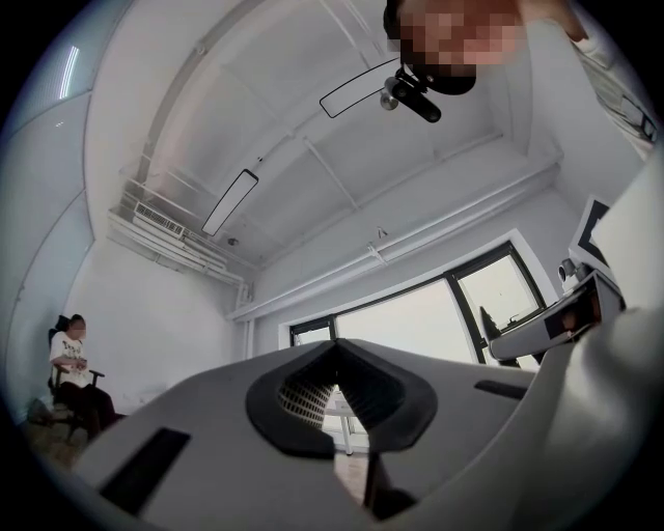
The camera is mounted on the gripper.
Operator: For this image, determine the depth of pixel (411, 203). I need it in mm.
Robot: Approx. 1841 millimeters
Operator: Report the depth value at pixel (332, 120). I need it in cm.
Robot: Approx. 142.6 centimeters
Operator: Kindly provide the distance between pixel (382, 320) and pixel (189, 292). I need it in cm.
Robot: Approx. 328.8 centimeters
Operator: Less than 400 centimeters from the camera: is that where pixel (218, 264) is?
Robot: Yes
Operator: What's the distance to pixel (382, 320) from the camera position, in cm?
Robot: Approx. 193.0 centimeters
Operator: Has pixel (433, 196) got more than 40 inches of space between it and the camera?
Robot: Yes
